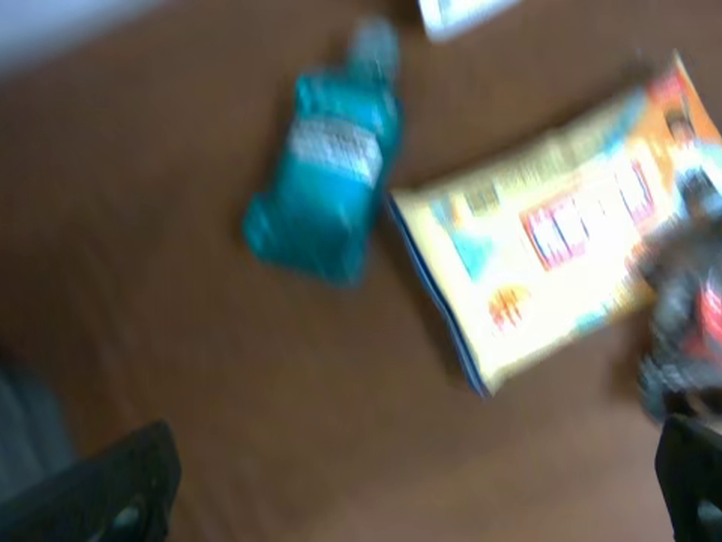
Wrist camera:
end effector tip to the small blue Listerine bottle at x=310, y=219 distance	0.255 m.
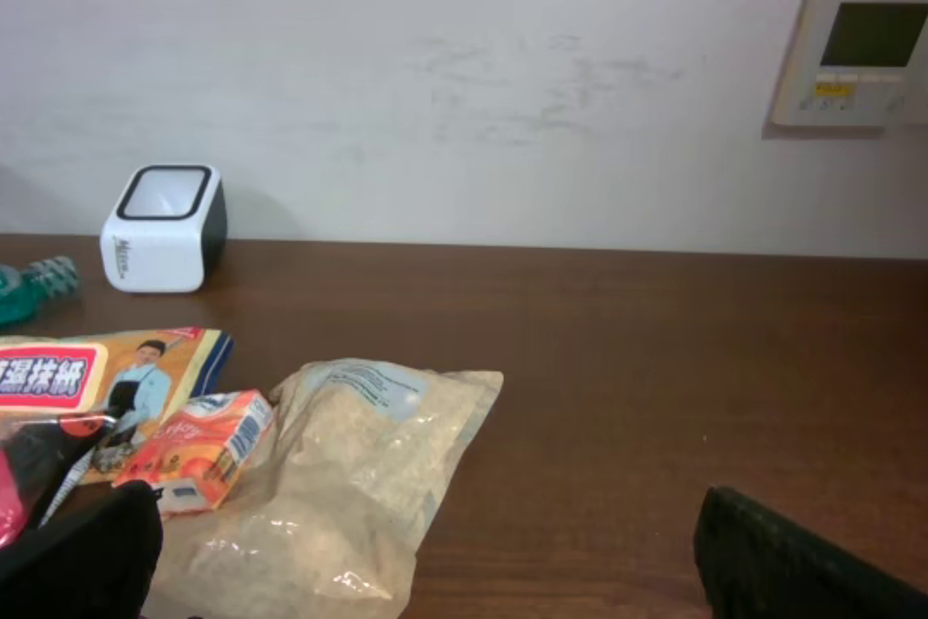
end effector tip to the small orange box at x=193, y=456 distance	0.218 m.
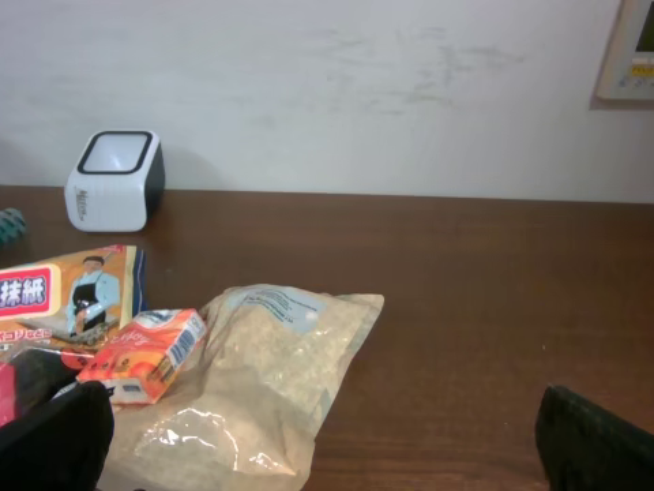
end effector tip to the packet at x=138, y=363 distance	0.216 m.
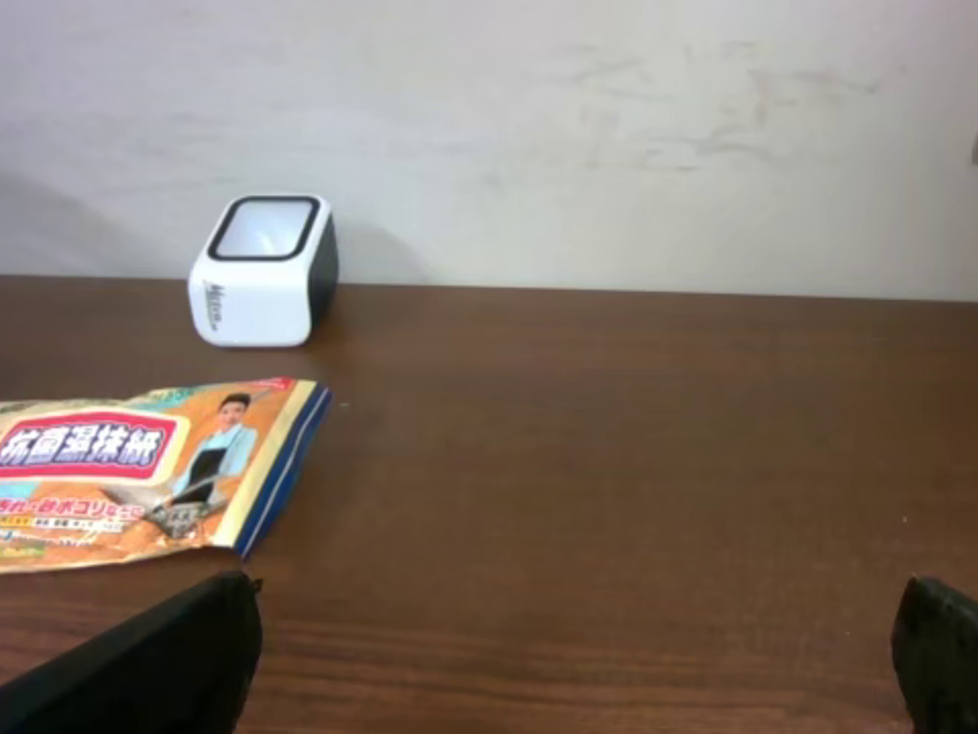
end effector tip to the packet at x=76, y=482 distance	0.340 m.
